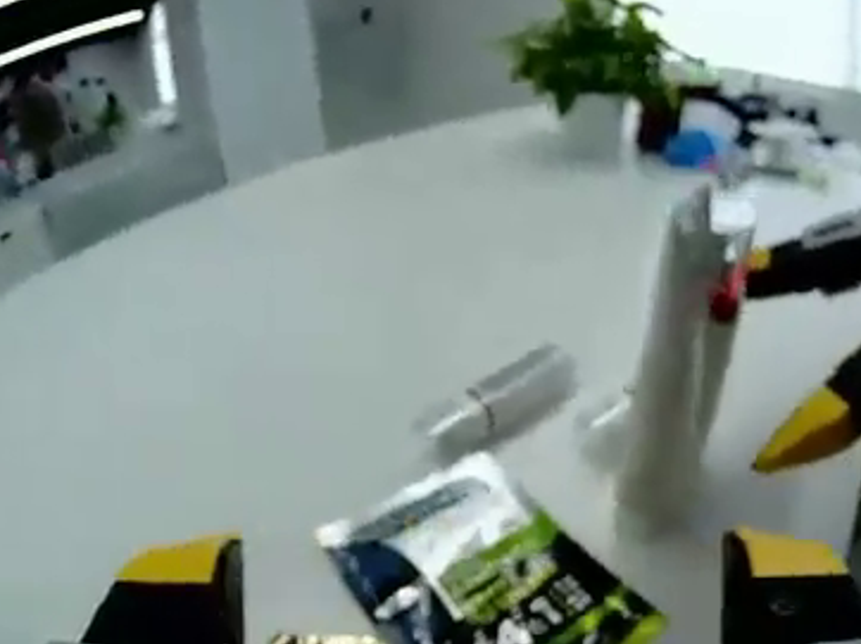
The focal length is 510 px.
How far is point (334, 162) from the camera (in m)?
1.076
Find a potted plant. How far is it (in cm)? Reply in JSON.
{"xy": [600, 46], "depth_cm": 87.4}
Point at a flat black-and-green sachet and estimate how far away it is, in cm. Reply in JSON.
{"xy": [491, 602], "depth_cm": 22.5}
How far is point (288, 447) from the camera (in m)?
0.331
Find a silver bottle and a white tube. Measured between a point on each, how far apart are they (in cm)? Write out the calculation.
Silver bottle: pixel (495, 398), depth ≈ 32.4 cm
White tube: pixel (676, 364), depth ≈ 18.3 cm
Offset in the image plane ≈ 6.9 cm
Depth offset = 32.4 - 18.3 = 14.1 cm
Distance = sqrt(offset in the image plane^2 + depth offset^2) = sqrt(6.9^2 + 14.1^2) = 15.7 cm
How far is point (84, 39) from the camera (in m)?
3.067
